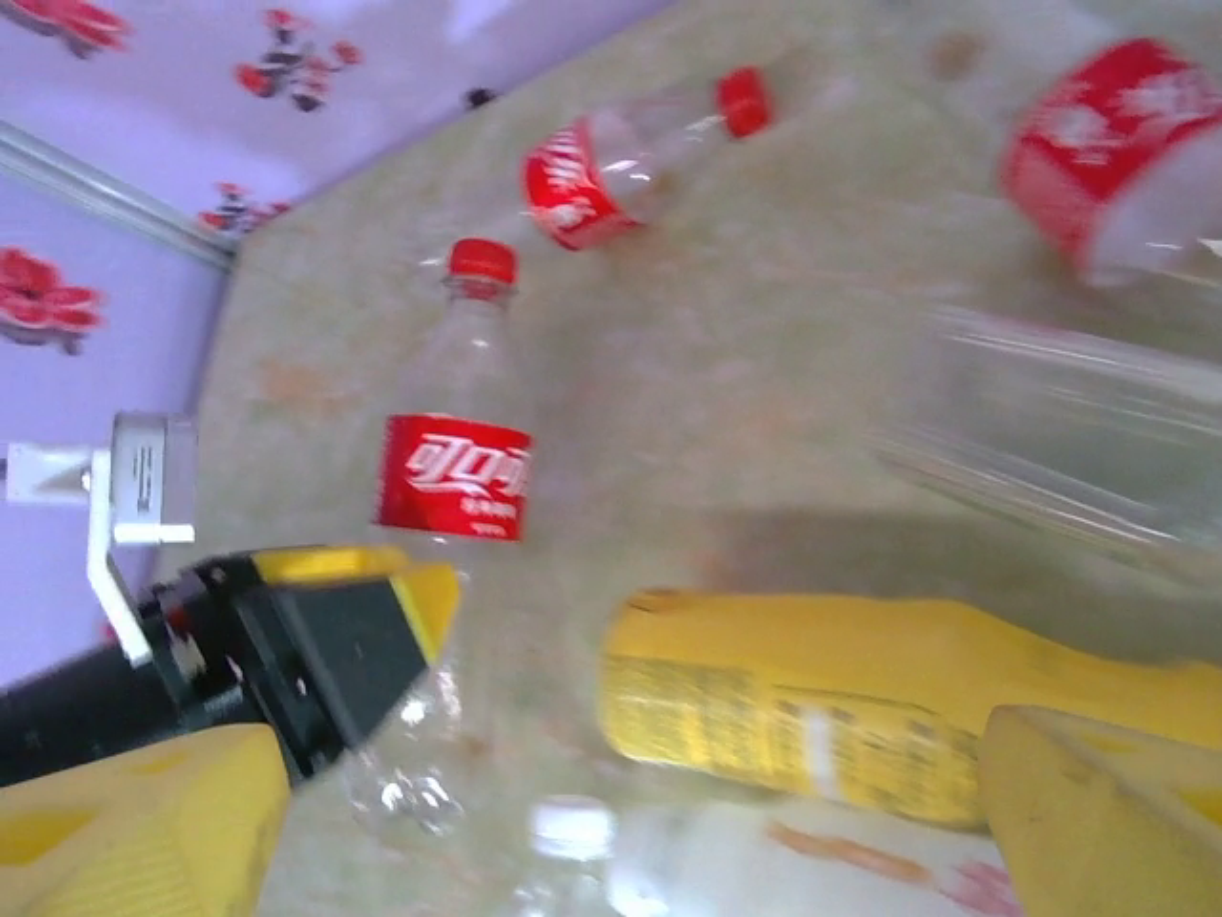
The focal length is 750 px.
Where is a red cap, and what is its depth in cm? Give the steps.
Position in the image: (745, 100)
Edge pixels: (732, 71), (756, 131)
Apparent size = √((756 − 732)² + (131 − 71)²) = 65 px
Real size ≈ 3.0 cm
Distance = focal length × real size ÷ apparent size = 750 × 3.0 ÷ 65 = 34.6 cm
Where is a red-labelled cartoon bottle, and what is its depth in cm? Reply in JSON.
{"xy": [455, 449], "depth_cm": 28.8}
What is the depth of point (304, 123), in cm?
62.0
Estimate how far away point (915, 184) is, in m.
0.327
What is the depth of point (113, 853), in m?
0.065
